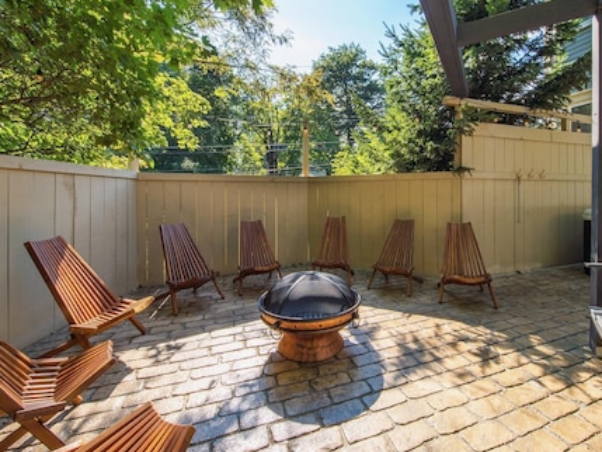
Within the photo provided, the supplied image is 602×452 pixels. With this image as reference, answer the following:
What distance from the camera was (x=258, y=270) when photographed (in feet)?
14.2

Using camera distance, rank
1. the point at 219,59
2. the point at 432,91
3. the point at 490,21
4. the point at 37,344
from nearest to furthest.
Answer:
the point at 490,21 → the point at 37,344 → the point at 432,91 → the point at 219,59

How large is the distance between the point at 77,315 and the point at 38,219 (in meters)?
1.00

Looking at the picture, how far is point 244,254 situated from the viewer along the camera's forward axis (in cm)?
448

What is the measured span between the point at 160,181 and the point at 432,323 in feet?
12.5

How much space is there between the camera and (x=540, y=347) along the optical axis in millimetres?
2502

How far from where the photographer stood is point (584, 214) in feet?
15.1

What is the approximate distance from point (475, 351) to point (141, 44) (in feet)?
11.8

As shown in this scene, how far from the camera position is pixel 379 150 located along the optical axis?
16.5 feet

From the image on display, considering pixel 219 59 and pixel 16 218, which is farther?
pixel 219 59

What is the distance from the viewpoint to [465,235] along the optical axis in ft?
12.2

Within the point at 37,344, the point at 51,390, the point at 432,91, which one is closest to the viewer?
the point at 51,390

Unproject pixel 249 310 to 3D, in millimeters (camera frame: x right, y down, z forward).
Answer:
(-514, 884, 3674)

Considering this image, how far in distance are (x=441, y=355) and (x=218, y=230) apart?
356cm

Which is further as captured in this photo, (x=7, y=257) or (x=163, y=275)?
(x=163, y=275)

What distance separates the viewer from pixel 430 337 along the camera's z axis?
9.19ft

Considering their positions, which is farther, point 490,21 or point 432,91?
point 432,91

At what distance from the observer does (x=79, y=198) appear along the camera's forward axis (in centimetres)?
357

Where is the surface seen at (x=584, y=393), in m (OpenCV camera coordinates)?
(1.78, 1.04, 1.94)

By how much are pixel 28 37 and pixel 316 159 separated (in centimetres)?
1161

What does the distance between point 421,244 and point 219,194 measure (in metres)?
3.06

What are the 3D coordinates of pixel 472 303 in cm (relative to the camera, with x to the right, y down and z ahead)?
(195, 86, 354)

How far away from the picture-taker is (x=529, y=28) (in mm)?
2439
